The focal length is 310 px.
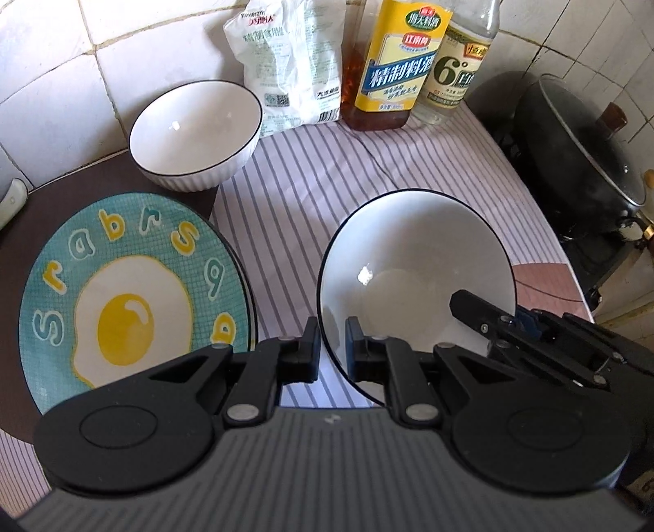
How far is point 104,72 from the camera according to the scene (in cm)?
18.4

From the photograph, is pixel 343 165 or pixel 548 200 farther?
pixel 548 200

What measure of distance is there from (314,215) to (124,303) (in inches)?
7.08

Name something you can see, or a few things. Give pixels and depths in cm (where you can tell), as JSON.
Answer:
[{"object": "clear vinegar bottle", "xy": [458, 70]}, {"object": "yellow-labelled cooking wine bottle", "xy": [393, 70], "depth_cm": 24.8}, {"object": "wide white bowl", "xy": [413, 270], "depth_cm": 18.5}, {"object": "striped cloth", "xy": [368, 180], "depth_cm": 29.8}, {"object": "egg-print plate", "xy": [131, 287], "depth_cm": 20.0}, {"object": "white packet", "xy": [286, 70], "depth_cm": 23.8}]

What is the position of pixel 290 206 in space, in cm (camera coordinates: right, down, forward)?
(-3.5, -4.3, 27.3)

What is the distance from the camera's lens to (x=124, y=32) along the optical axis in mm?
161

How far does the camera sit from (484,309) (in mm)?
153

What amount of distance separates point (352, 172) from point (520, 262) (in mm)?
216

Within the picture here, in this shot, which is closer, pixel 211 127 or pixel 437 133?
pixel 211 127

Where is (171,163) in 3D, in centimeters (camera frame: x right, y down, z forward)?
(-14.4, -8.3, 24.2)

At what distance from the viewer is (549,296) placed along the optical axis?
0.291 m

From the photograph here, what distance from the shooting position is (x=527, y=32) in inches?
11.51

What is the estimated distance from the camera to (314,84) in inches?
10.37

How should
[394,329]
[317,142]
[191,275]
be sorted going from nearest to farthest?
[394,329] → [191,275] → [317,142]

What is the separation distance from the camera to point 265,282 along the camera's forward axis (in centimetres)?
24.7

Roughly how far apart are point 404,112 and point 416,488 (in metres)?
0.342

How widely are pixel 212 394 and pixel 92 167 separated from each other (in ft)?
1.056

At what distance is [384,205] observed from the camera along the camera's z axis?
0.172 m
